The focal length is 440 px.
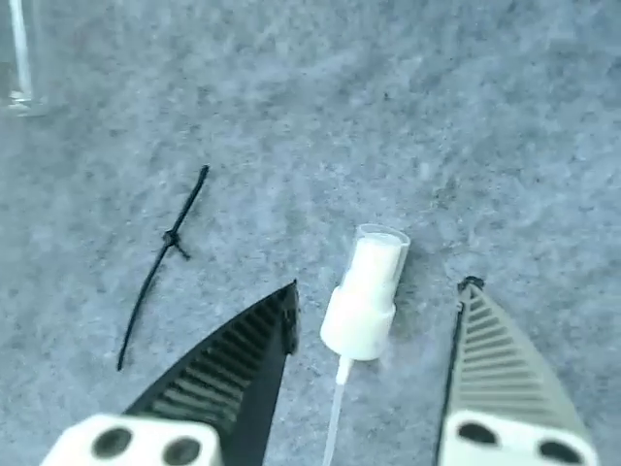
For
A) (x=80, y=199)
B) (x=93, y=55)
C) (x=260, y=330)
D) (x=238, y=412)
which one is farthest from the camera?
(x=80, y=199)

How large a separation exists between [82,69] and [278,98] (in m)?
0.074

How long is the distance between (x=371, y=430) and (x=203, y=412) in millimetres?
115

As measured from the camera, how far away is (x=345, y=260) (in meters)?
0.156

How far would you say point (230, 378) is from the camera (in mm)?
94

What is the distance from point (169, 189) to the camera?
0.164 meters

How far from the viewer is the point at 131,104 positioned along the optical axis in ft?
0.515

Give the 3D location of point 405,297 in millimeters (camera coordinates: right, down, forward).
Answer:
(34, 23, 155)

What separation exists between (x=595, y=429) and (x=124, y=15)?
21.7cm

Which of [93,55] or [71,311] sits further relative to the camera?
[71,311]

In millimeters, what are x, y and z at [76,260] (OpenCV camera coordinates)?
(-100, 12, 188)

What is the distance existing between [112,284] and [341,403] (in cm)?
10.8

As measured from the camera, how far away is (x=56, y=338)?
0.207 meters

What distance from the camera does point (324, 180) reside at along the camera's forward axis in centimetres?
14.8

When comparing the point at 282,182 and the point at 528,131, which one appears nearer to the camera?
the point at 528,131

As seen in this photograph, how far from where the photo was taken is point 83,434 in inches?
2.93

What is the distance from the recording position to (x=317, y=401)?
7.12 inches
